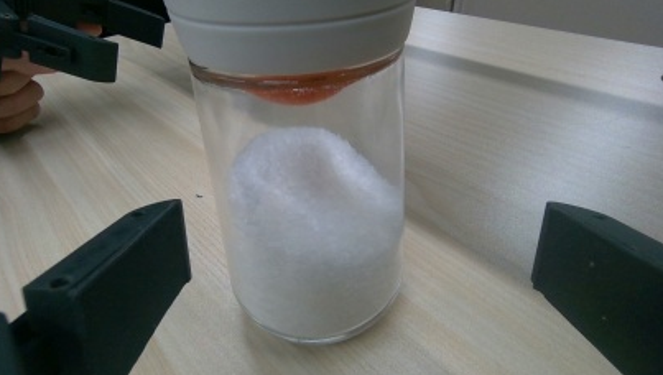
Q1. Tell me by how much pixel (190, 109) is farther from the camera than pixel (73, 48).
a: 153 mm
b: 61 mm
c: 97 mm
d: 39 mm
A1. c

Q2. What depth would a depth sensor at the camera report for pixel (155, 111)?
a: 420 mm
b: 266 mm
A2. b

Q3. From the camera, how far is pixel (463, 254)?
a: 235 mm
b: 107 mm
c: 158 mm
A3. c

Q4. What's the 3D distance pixel (463, 254) to pixel (504, 344)?
a: 89 mm
b: 41 mm
A4. b

Q5. What depth does the camera see pixel (53, 112) at?
a: 267 mm
b: 145 mm
c: 78 mm
d: 495 mm
A5. a

